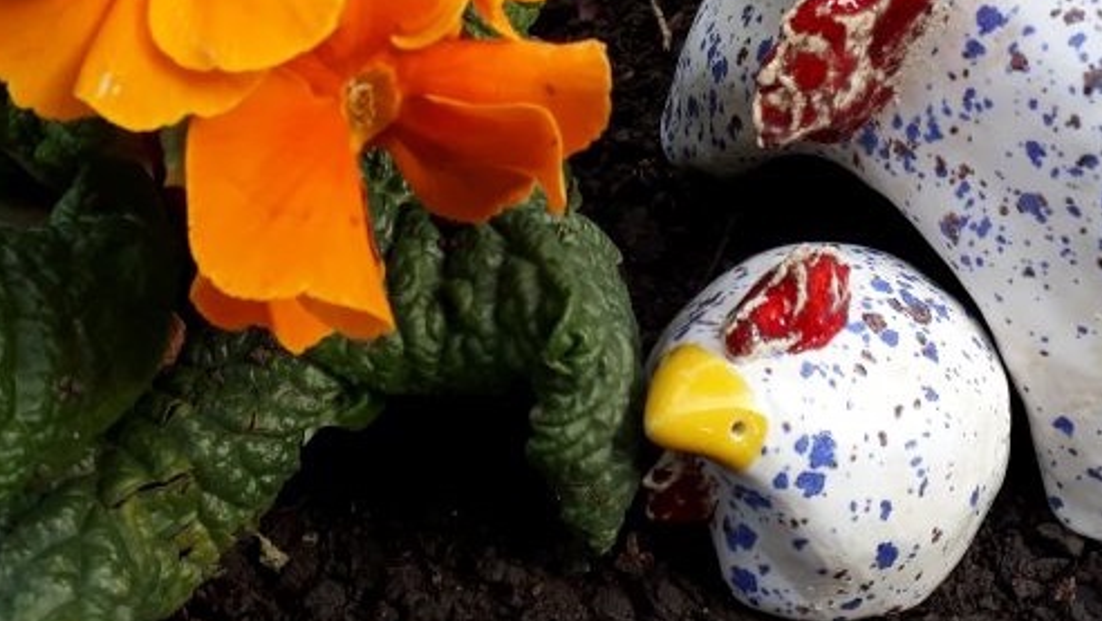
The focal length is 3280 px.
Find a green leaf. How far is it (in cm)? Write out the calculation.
Location: (518, 341)
Endpoints: (384, 189), (639, 480)
Apparent size = √((639 − 384)² + (480 − 189)²) = 387 px
True size ≈ 5.4 cm
Depth = focal length × true size ÷ apparent size = 3280 × 5.4 ÷ 387 = 45.8 cm
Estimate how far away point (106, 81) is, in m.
0.38
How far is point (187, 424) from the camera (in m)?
0.45
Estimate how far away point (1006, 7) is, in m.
0.45
